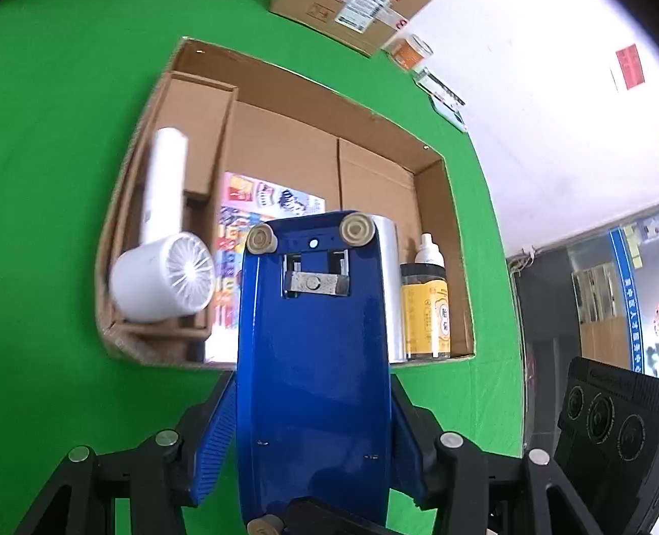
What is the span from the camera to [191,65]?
0.908ft

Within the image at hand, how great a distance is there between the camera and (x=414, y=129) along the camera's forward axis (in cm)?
60.4

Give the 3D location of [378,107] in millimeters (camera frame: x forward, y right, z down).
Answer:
(551, 100, -315)

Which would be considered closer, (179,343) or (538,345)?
(179,343)

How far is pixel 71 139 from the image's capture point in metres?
0.220

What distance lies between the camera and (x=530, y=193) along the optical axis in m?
1.345

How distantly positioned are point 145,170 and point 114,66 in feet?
0.765

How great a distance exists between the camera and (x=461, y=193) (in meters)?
0.633

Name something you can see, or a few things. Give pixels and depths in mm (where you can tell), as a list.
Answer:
- open cardboard box (443, 228): 443 mm
- blue stapler (313, 376)
- green table cover (28, 199)

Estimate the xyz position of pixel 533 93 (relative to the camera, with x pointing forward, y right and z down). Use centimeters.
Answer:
(76.1, 68.8, -59.5)

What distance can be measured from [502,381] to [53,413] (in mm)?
702

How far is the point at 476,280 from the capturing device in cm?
56.0

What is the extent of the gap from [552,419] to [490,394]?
2.016m

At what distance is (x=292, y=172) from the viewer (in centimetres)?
35.8

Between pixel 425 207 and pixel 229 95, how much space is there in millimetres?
335

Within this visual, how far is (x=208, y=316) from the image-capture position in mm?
205

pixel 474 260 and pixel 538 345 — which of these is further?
pixel 538 345
